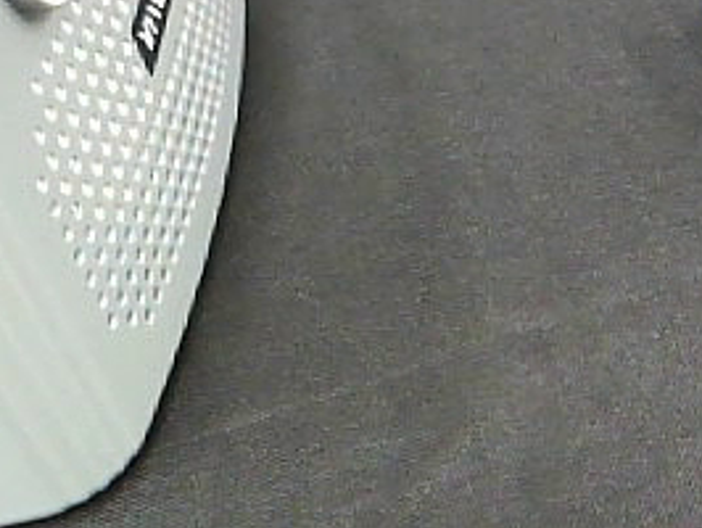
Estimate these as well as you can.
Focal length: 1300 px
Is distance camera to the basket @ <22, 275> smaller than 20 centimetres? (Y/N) N
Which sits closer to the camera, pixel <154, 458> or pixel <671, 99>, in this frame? pixel <154, 458>
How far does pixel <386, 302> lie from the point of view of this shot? 51.1 centimetres
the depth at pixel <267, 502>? 45.5 centimetres
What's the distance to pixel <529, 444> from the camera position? 44.7 centimetres
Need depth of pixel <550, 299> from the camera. 49.3 centimetres
